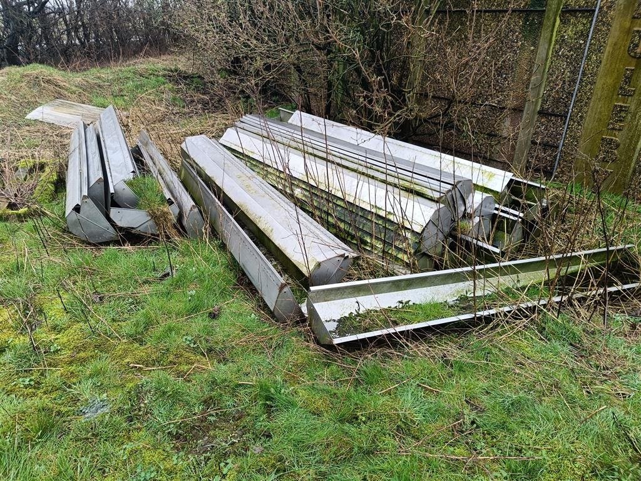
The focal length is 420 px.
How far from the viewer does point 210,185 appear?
4605 mm

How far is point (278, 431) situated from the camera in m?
2.31

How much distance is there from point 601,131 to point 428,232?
257 centimetres

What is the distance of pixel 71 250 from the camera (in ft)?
12.7

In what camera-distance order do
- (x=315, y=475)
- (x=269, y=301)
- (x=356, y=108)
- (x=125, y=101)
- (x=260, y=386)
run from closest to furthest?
(x=315, y=475)
(x=260, y=386)
(x=269, y=301)
(x=356, y=108)
(x=125, y=101)

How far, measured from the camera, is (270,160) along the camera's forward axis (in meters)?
4.52

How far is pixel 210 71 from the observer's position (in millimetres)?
8438

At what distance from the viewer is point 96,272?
3.61 m

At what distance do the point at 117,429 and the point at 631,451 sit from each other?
2.66m

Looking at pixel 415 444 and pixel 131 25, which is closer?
pixel 415 444

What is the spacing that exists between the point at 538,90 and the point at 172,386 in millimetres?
4671

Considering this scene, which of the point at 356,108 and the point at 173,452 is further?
the point at 356,108

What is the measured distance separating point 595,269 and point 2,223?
566cm

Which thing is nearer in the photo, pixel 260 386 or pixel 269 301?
pixel 260 386

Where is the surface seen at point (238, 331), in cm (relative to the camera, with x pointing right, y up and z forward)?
(-59, -65, 305)

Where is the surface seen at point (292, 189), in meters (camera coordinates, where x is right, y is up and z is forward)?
(-0.26, 0.47, 3.92)

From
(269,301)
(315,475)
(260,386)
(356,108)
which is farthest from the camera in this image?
(356,108)

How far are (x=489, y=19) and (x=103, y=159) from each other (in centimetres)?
510

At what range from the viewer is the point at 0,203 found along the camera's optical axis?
4.63 metres

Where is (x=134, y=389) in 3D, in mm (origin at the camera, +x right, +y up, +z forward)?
(-1119, -900, 2543)

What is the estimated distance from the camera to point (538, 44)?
443 cm

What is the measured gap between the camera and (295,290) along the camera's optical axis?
323cm

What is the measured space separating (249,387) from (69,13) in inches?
600
